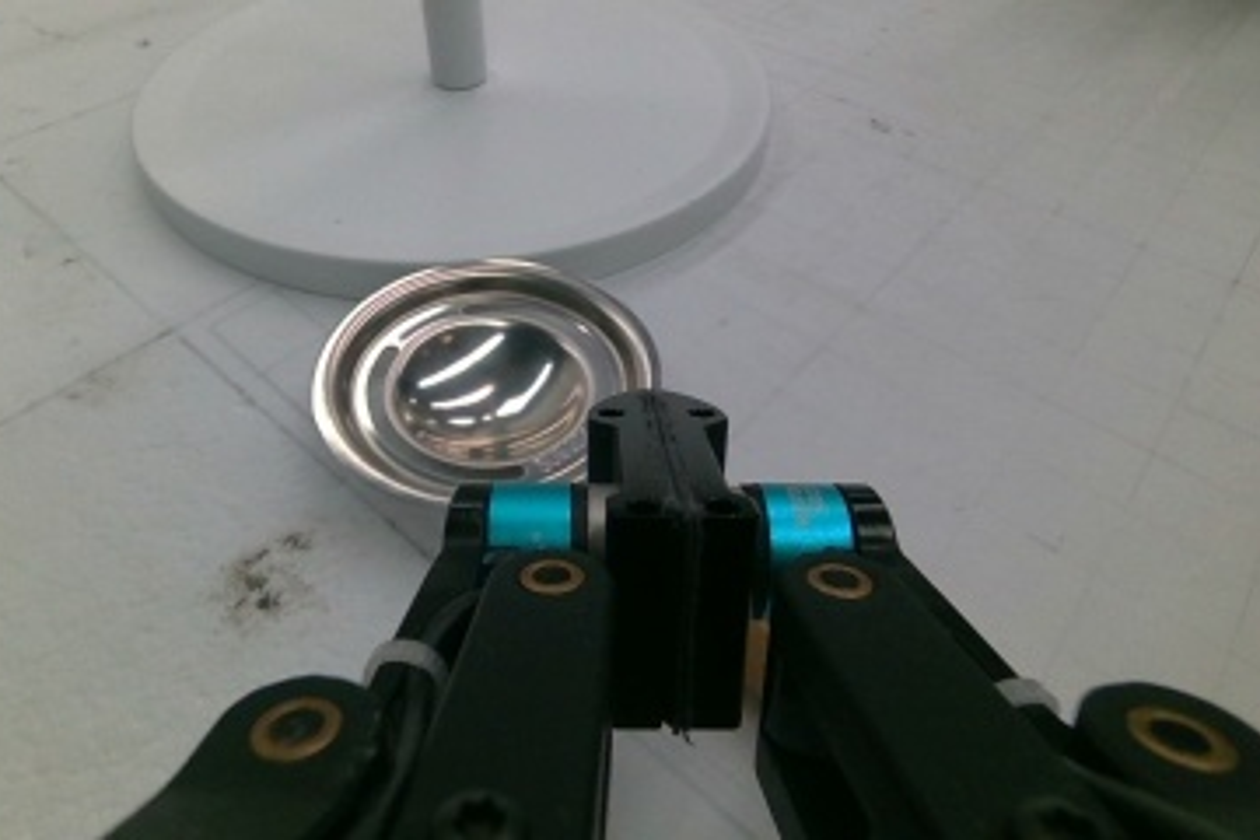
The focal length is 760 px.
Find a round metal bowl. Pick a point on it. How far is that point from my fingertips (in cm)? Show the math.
Where the fingertips would meet: at (647, 463), depth ≈ 11.2 cm
Round metal bowl: at (470, 358), depth ≈ 17.2 cm
Ahead = object depth - fingertip depth = 17.2 - 11.2 = 6.0 cm
Right of the fingertips ≈ -3.4 cm
Down from the fingertips ≈ -2.0 cm
Total distance = sqrt(ahead^2 + right^2 + down^2) = sqrt(6.0^2 + (-3.4)^2 + (-2.0)^2) = 7.2 cm
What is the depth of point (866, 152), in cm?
24.7
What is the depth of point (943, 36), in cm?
31.1
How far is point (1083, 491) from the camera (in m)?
0.16
